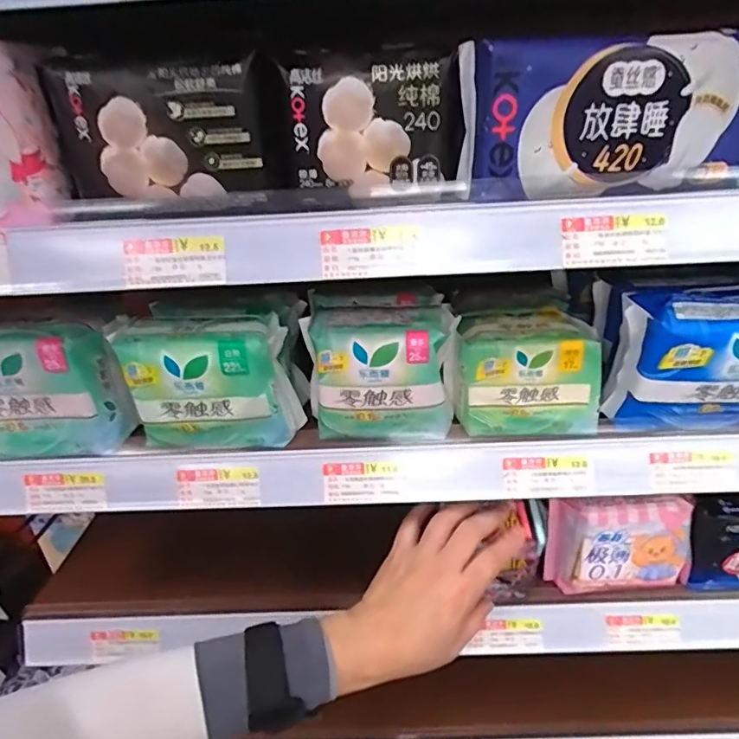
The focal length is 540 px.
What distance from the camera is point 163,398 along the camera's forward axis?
40.4 centimetres

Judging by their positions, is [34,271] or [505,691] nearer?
[34,271]

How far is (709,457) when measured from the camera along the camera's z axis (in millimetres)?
405

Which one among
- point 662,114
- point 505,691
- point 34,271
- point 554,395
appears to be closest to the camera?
point 662,114

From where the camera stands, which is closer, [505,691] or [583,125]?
[583,125]

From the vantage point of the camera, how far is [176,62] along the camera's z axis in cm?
32.0

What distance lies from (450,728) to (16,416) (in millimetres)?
541

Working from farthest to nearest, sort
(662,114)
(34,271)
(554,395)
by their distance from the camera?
(554,395), (34,271), (662,114)

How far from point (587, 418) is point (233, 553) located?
16.57 inches

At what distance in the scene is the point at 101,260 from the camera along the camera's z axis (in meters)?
0.358

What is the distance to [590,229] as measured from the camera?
0.328 metres

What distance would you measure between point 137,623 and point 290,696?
0.805 ft

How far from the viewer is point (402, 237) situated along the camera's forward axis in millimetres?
335

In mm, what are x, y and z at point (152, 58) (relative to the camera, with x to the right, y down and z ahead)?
(-128, -183, 318)

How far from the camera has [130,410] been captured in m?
0.465

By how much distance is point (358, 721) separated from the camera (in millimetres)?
604

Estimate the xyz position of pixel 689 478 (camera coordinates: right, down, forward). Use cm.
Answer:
(24.2, 8.2, 40.8)

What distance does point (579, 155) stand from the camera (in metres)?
0.325

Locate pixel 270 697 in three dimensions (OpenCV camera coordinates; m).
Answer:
(-0.064, 0.211, 0.346)

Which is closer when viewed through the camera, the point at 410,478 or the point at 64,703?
the point at 64,703

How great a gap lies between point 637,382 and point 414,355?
0.167 m

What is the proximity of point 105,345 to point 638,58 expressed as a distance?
40.2 cm

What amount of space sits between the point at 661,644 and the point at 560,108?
465mm
